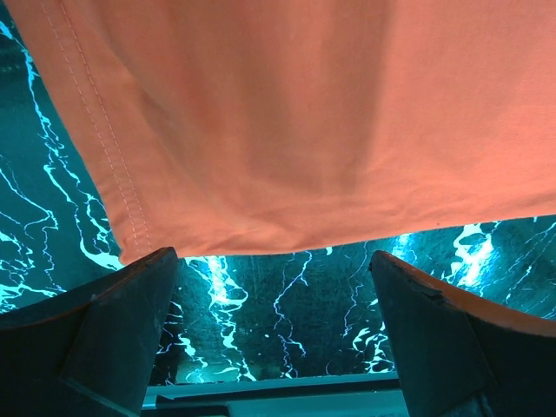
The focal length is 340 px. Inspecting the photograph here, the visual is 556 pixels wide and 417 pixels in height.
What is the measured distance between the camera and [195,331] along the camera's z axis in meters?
0.254

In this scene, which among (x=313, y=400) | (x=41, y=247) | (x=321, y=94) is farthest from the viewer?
(x=313, y=400)

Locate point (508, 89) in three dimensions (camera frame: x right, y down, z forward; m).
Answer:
(0.098, -0.052, 0.143)

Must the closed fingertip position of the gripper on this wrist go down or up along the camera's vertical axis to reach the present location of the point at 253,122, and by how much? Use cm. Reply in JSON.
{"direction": "up", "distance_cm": 5.7}

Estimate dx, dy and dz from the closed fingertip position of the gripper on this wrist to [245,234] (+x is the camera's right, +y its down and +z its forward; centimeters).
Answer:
(-1.7, -0.7, 3.6)

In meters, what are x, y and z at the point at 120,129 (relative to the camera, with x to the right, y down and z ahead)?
(-0.068, -0.035, 0.144)

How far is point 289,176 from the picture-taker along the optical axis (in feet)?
0.540

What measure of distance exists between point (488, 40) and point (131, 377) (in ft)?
0.576

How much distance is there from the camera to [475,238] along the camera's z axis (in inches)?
8.05

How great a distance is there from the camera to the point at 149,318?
119 millimetres

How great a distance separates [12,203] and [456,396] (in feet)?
0.663

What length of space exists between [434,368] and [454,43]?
11.7 centimetres

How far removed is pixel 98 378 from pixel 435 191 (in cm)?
16.7

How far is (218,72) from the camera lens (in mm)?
130

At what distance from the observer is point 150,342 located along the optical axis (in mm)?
120

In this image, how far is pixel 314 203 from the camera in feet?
0.579

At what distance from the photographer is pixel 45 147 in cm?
14.8

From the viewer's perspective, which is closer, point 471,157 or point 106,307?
point 106,307

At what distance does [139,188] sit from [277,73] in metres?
0.086

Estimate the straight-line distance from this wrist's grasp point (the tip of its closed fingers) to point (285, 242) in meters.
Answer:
0.042

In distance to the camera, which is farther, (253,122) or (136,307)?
(253,122)

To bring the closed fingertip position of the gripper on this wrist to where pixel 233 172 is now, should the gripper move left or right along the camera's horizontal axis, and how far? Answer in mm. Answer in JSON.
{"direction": "left", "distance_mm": 20}

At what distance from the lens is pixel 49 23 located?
4.61 inches

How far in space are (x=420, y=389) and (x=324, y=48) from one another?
0.396ft

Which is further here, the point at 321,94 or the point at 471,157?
the point at 471,157

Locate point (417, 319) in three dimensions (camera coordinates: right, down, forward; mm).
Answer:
(42, 33, 102)

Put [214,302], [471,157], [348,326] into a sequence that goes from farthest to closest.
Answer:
[348,326]
[214,302]
[471,157]
